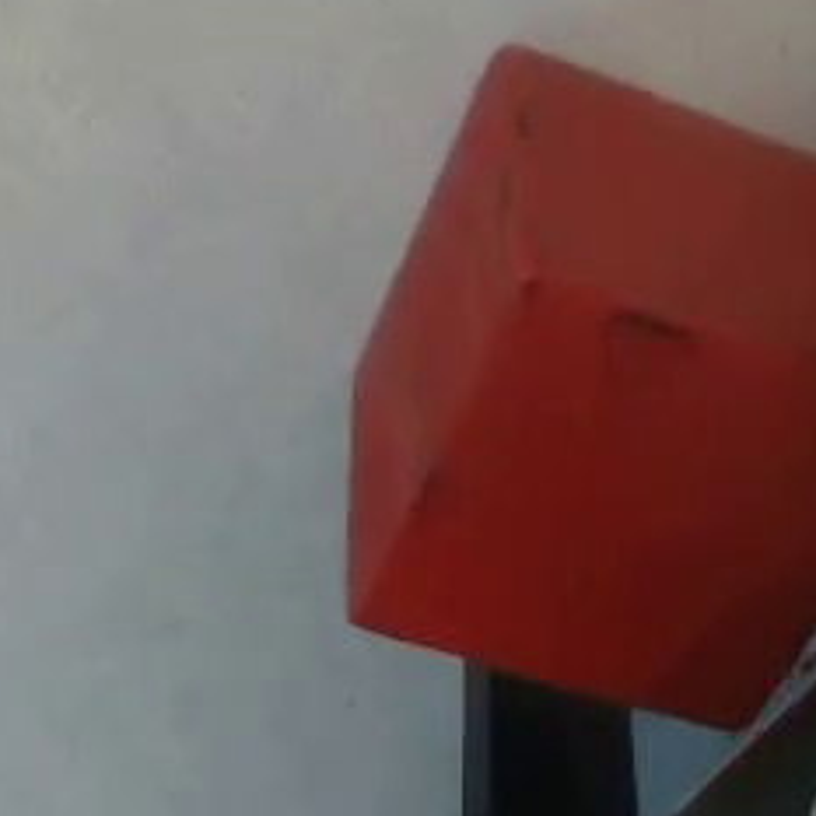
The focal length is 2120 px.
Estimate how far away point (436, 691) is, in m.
0.302
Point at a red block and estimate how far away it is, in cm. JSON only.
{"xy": [635, 439], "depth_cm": 21.3}
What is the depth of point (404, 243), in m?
0.253
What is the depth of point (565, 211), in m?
0.212
